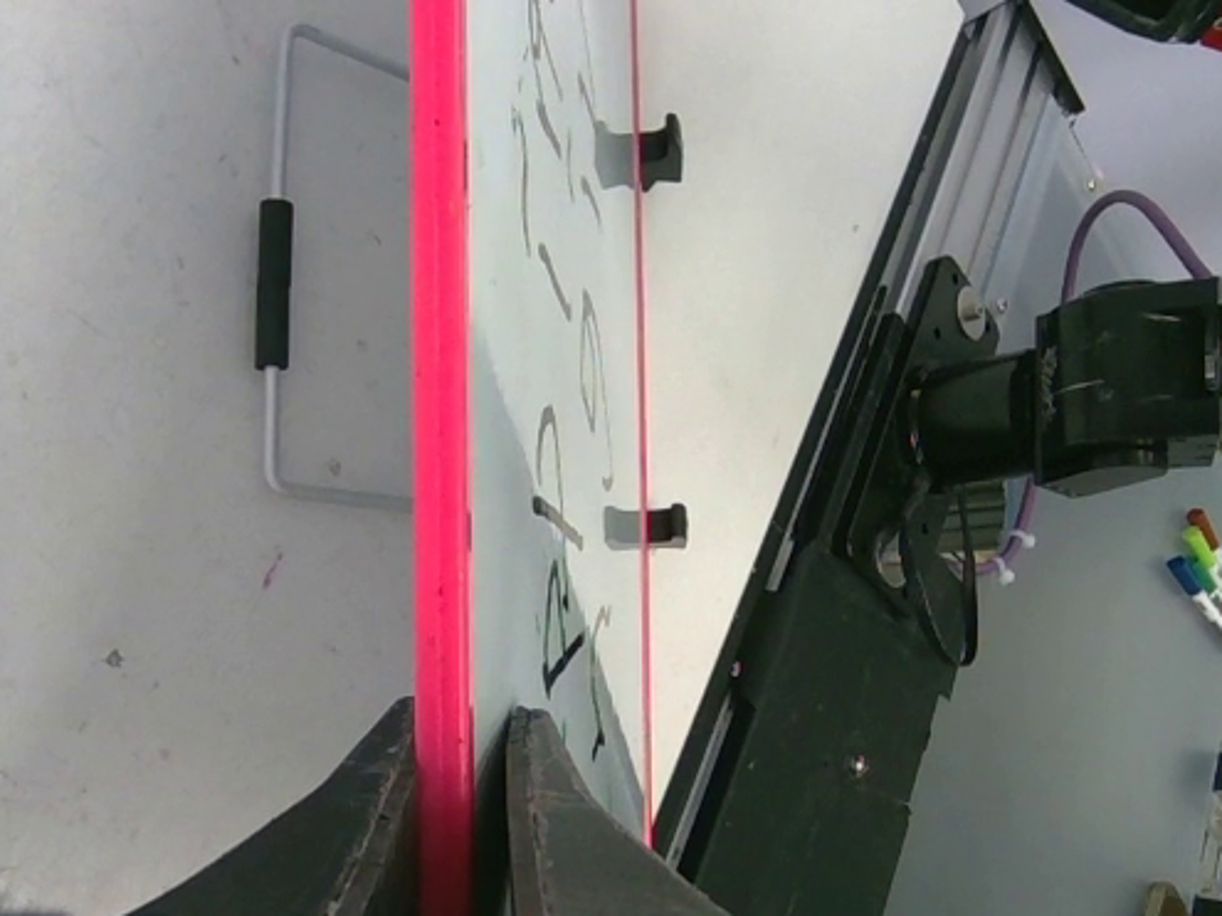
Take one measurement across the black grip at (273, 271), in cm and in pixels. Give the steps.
True size ≈ 5.4 cm
Endpoints: (270, 367), (276, 199)
Apparent size = sqrt((276 - 270)^2 + (367 - 199)^2) = 168 px
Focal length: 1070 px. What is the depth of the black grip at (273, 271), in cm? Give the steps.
Distance from the camera = focal length * true size / apparent size = 1070 * 5.4 / 168 = 34.4 cm
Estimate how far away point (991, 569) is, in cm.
60.3
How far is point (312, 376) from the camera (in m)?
0.35
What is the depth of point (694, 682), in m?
0.46
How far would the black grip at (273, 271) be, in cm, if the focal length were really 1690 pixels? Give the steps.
Distance from the camera = focal length * true size / apparent size = 1690 * 5.4 / 168 = 54.3 cm
